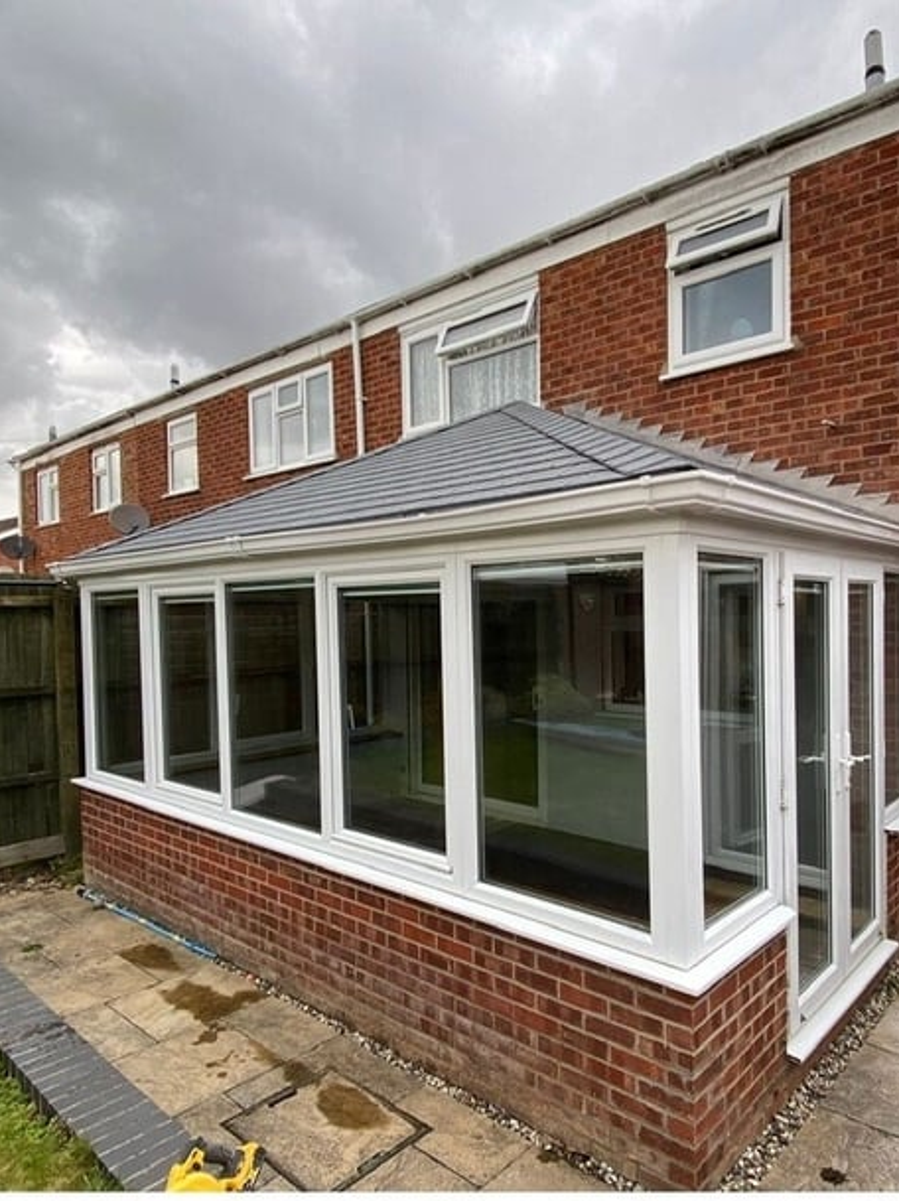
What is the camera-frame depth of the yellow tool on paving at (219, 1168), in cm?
246.3
